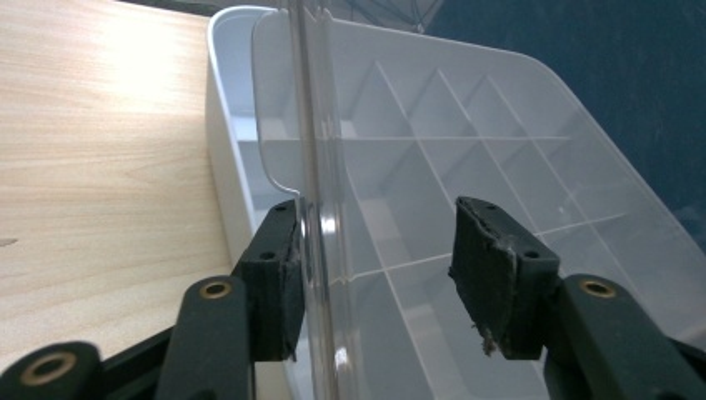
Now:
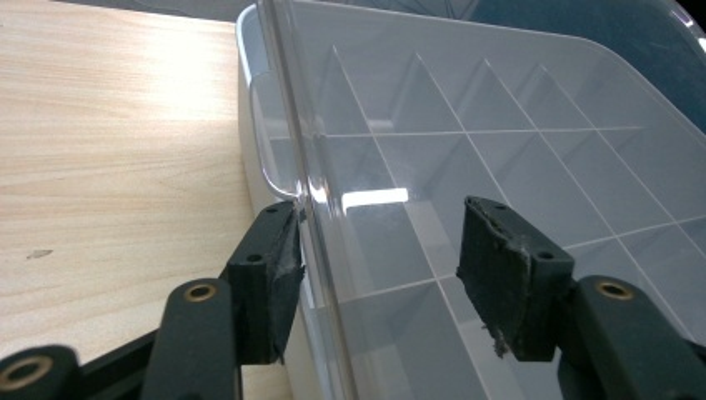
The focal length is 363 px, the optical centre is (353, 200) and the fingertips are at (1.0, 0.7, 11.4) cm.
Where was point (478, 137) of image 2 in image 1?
[428, 143]
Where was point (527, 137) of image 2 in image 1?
[471, 144]
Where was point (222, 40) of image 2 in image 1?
[188, 33]
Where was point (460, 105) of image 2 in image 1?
[413, 113]
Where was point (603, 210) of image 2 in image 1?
[531, 211]
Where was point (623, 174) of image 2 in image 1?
[549, 179]
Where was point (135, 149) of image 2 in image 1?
[100, 140]
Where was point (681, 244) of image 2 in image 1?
[592, 240]
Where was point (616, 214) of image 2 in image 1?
[542, 214]
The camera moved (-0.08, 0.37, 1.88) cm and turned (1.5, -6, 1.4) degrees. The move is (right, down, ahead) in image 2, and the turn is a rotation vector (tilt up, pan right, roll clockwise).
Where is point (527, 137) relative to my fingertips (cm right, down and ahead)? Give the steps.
Same point in image 1: (471, 144)
Lens distortion: small, but there's too little parallax to triangulate reliably
Estimated depth ≈ 25.5 cm
Right of the camera = (x − centre x) × depth ÷ focal length = (527 − 353) × 25.5 ÷ 363 = 12.2 cm
Down from the camera = (y − centre y) × depth ÷ focal length = (137 − 200) × 25.5 ÷ 363 = -4.4 cm
From the fingertips = (right, down, depth) − fingertips = (12.2, -4.4, 25.5) − (1.0, 0.7, 11.4) = (11.2, -5.1, 14.1) cm
Between the fingers? no
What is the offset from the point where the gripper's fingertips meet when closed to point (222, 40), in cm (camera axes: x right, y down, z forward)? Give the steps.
Same point in image 1: (188, 33)
Lens distortion: small
Without the rotation = (188, 33) rotated by (-1.5, 6, -1.4) degrees = (230, 54)
Shift in y = 54 − 40 = 14 px
Pixels from centre = 54 − 200 = -146 px
Depth = (focal length × move down − pixels from centre × move ahead) ÷ shift = (363 × 0.37 − (-146) × 1.88) ÷ 14 = (134.31 − (-274.48)) ÷ 14 = 408.79 ÷ 14 = 29.2 cm
Right of the camera = (x − centre x) × depth ÷ focal length = (222 − 353) × 29.2 ÷ 363 = -10.5 cm
Down from the camera = (y − centre y) × depth ÷ focal length = (40 − 200) × 29.2 ÷ 363 = -12.9 cm
From the fingertips = (right, down, depth) − fingertips = (-10.5, -12.9, 29.2) − (1.0, 0.7, 11.4) = (-11.5, -13.6, 17.8) cm
Between the fingers? no
